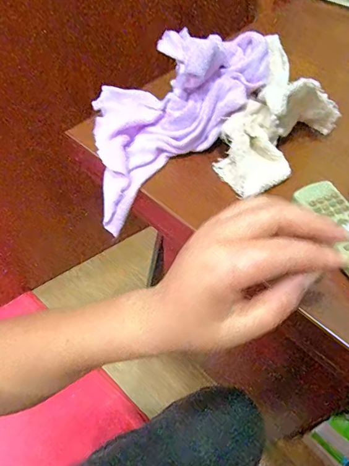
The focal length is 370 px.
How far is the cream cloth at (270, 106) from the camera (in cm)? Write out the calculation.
Opposite edges: (316, 80), (222, 181)
Real size ≈ 13.2 cm
Apparent size = √((316 − 222)² + (181 − 80)²) = 138 px
Distance from the camera = focal length × real size ÷ apparent size = 370 × 13.2 ÷ 138 = 35.4 cm
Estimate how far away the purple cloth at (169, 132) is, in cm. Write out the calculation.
Opposite edges: (103, 201), (267, 43)
Real size ≈ 23.9 cm
Apparent size = √((267 − 103)² + (201 − 43)²) = 228 px
Distance from the camera = focal length × real size ÷ apparent size = 370 × 23.9 ÷ 228 = 38.8 cm
